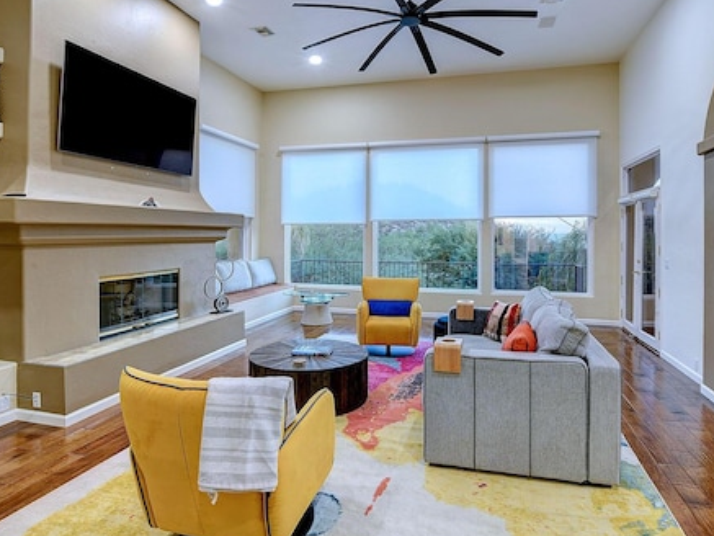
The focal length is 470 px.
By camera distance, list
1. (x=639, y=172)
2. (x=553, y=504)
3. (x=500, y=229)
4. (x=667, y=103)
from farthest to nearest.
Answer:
(x=500, y=229) → (x=639, y=172) → (x=667, y=103) → (x=553, y=504)

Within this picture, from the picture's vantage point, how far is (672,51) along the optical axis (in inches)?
195

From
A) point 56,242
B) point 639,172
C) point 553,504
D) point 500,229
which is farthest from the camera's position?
point 500,229

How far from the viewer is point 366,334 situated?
17.3ft

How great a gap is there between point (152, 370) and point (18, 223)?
175cm

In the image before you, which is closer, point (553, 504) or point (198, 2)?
point (553, 504)

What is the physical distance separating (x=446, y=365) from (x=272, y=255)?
646 centimetres

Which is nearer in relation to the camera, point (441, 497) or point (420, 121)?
point (441, 497)

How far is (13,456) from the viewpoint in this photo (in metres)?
3.08

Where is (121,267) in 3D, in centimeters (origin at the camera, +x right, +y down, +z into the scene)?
(-222, 0, 449)

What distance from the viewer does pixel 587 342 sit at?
2.87 m

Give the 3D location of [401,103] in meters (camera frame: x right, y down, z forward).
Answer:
(0.76, -2.75, 7.89)

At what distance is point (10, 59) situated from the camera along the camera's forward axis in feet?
12.6

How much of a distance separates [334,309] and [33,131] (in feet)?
17.7

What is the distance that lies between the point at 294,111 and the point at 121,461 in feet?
22.3

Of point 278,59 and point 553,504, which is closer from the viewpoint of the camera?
point 553,504

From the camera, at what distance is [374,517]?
7.61 ft

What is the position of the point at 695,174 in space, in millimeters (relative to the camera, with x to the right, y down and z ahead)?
(3227, -891, 4350)

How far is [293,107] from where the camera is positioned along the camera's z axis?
845 cm

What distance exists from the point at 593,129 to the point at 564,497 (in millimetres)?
6176

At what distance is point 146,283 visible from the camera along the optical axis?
4972 millimetres

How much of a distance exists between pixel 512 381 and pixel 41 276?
3.55m

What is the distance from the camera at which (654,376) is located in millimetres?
4542
